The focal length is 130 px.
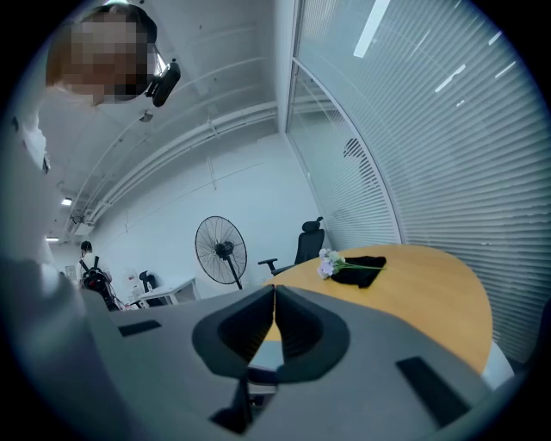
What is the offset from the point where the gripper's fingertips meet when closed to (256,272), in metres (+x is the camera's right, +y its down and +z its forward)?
(-0.307, 0.723, 1.763)

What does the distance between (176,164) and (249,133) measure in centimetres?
148.4

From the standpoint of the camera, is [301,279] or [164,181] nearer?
[301,279]

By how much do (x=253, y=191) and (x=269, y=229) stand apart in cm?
62.4

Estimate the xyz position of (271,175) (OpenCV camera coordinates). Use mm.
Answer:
(-82, -713, 1943)

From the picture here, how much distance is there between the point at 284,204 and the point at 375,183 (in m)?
1.34

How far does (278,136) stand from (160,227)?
8.796 feet

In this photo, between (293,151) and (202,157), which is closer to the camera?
(293,151)

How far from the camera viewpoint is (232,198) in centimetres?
193.4

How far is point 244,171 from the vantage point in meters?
1.96

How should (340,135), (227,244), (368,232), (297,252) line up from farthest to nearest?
(297,252)
(227,244)
(368,232)
(340,135)

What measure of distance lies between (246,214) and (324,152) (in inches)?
52.16

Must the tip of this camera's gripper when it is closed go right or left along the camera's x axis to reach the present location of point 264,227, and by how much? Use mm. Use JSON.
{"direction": "left", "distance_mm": 172}

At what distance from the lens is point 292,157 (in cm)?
193.1

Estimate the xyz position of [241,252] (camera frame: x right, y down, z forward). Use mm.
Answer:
(-402, 358, 1422)

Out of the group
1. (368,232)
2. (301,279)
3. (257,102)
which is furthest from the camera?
(257,102)

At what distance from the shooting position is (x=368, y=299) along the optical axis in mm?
335

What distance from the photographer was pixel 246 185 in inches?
76.50

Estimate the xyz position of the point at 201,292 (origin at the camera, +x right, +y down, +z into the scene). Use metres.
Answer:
(-1.287, 1.207, 1.856)

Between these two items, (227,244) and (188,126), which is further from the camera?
(188,126)

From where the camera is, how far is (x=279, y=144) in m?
1.99

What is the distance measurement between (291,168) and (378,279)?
1.87m

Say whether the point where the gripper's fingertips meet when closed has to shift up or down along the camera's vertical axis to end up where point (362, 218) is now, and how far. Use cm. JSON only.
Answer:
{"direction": "up", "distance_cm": 7.5}

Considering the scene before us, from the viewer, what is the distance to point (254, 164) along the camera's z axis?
196.8 centimetres

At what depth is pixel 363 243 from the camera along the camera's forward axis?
0.96 meters

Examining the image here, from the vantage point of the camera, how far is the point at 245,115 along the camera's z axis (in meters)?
1.59

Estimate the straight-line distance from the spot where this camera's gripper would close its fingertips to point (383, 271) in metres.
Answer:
0.58
